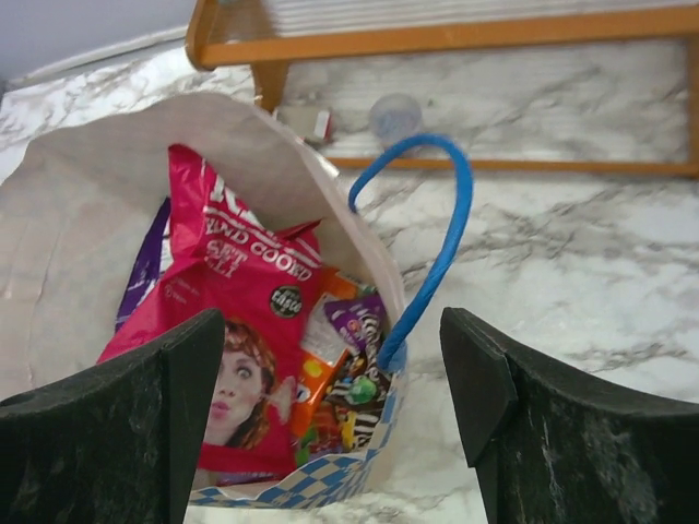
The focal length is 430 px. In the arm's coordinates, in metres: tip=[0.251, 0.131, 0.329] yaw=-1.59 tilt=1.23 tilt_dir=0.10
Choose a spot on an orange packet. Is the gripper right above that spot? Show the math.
Orange packet: pixel (323, 346)
Going straight down, the gripper lands at: (434, 377)
Gap right in the picture ≈ -0.095 m
Gap up in the picture ≈ 0.027 m
Picture right, in the arm's axes = (cos(yaw), sin(yaw)) = (cos(-1.59), sin(-1.59)) = (-0.019, -1.000)
Picture up, in the arm's axes = (-sin(yaw), cos(yaw)) = (1.000, -0.019)
Move = gap right * picture right + gap up * picture up = -0.095 * (-0.019, -1.000) + 0.027 * (1.000, -0.019) = (0.029, 0.094) m
Goal = tip + move = (0.251, 0.131) + (0.029, 0.094) = (0.280, 0.225) m
Length of the move = sqrt(0.029^2 + 0.094^2) = 0.098 m
Lined up (within 0.02 m)? 0.098 >= 0.02, so no
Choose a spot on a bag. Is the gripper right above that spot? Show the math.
Bag: pixel (81, 201)
Going straight down, the gripper lands at: (434, 377)
Gap right in the picture ≈ -0.233 m
Gap up in the picture ≈ 0.122 m
Picture right, in the arm's axes = (cos(yaw), sin(yaw)) = (cos(-1.59), sin(-1.59)) = (-0.019, -1.000)
Picture up, in the arm's axes = (-sin(yaw), cos(yaw)) = (1.000, -0.019)
Move = gap right * picture right + gap up * picture up = -0.233 * (-0.019, -1.000) + 0.122 * (1.000, -0.019) = (0.126, 0.231) m
Goal = tip + move = (0.251, 0.131) + (0.126, 0.231) = (0.377, 0.362) m
Length of the move = sqrt(0.126^2 + 0.231^2) = 0.263 m
Lined up (within 0.02 m)? 0.263 >= 0.02, so no
